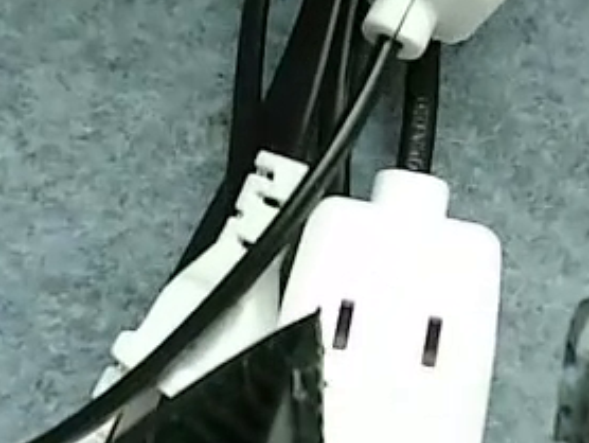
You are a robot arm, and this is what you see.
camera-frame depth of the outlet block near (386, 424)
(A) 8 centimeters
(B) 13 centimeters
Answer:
B
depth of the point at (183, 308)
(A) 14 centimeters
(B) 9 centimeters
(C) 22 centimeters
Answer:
A
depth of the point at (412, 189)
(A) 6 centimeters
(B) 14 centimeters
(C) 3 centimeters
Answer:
B
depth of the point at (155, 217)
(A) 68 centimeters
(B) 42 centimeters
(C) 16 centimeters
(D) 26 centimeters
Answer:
C
